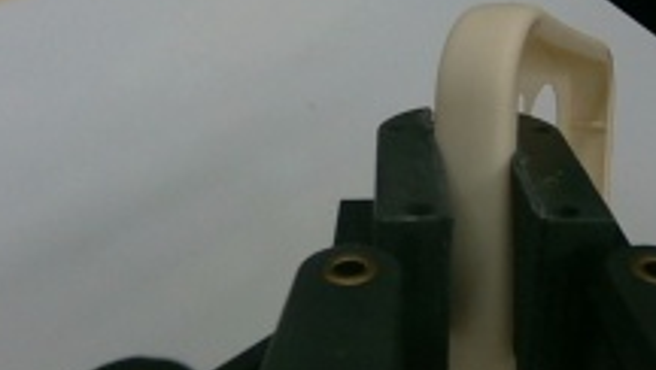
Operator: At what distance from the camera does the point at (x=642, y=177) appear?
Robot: 0.339 metres
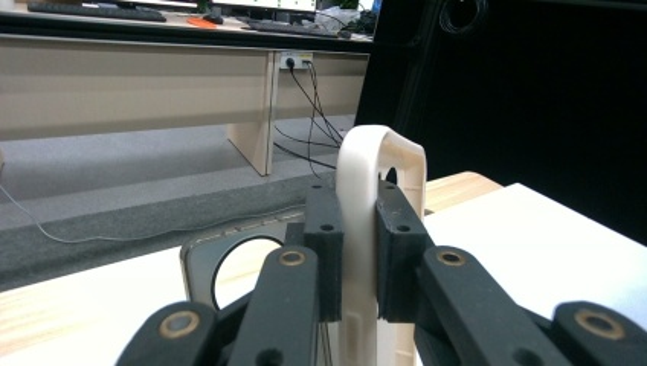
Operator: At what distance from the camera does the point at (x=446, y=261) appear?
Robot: 0.070 metres
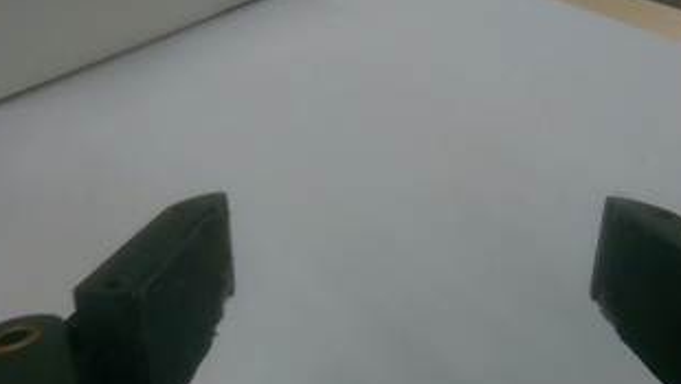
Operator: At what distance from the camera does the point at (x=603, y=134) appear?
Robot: 0.262 metres
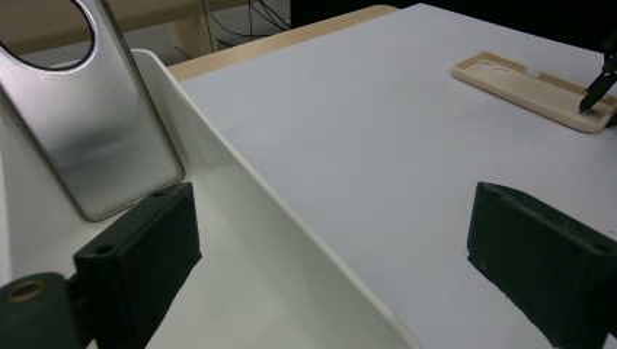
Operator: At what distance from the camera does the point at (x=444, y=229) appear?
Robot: 0.235 metres
